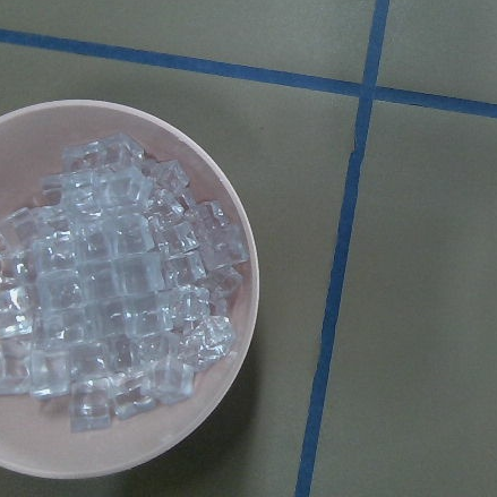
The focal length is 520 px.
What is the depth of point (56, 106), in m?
0.285
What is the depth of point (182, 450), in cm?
36.7
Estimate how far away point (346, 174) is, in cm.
37.8
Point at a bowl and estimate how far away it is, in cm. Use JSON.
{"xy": [22, 434], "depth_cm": 30.0}
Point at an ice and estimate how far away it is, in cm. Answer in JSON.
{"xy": [90, 409], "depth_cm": 31.7}
